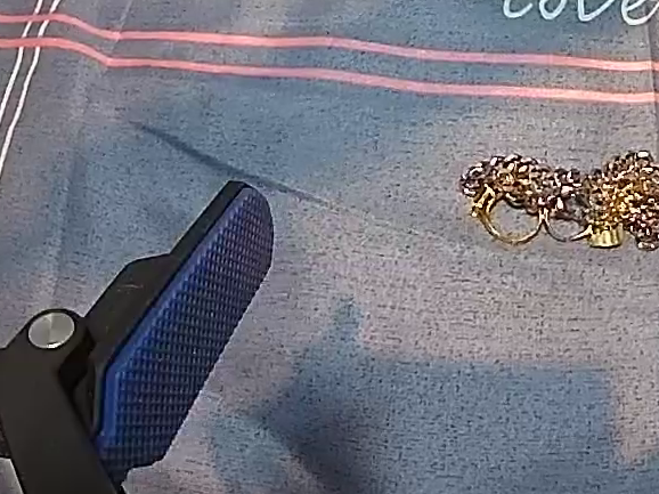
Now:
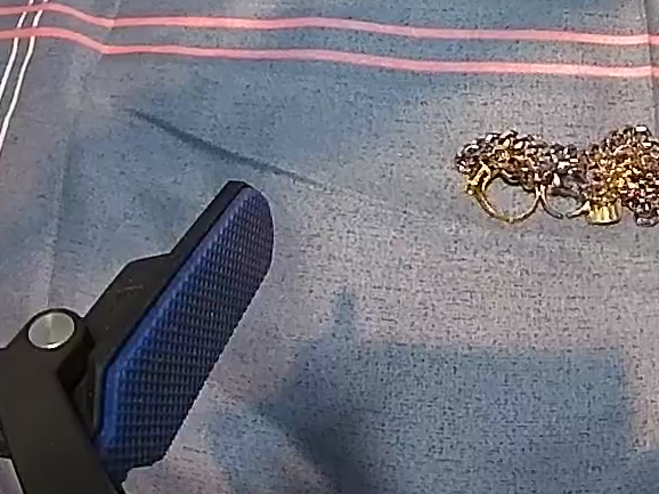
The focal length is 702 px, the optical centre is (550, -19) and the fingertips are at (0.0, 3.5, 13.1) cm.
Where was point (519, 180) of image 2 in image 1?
[523, 203]
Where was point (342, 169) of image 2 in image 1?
[347, 188]
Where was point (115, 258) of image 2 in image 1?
[117, 264]
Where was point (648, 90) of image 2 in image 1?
[650, 116]
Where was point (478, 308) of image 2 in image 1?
[481, 328]
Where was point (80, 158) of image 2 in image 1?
[85, 170]
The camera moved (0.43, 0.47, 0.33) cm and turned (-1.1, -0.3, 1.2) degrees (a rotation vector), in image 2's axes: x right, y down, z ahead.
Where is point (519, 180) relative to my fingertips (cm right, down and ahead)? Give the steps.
Match in image 1: (523, 203)
Lens distortion: too large to triangulate
Depth ≈ 24.5 cm
Right of the camera ≈ -1.1 cm
Down from the camera ≈ 7.1 cm
Offset = (right, down, depth) - fingertips = (-1.1, 7.1, 24.5) - (0.0, 3.5, 13.1) = (-1.1, 3.6, 11.4) cm
Between the fingers? no
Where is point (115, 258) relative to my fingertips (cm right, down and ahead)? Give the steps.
Match in image 1: (117, 264)
Lens distortion: too large to triangulate
Depth ≈ 20.9 cm
Right of the camera ≈ -16.1 cm
Down from the camera ≈ 10.3 cm
Offset = (right, down, depth) - fingertips = (-16.1, 10.3, 20.9) - (0.0, 3.5, 13.1) = (-16.1, 6.8, 7.8) cm
Between the fingers? no
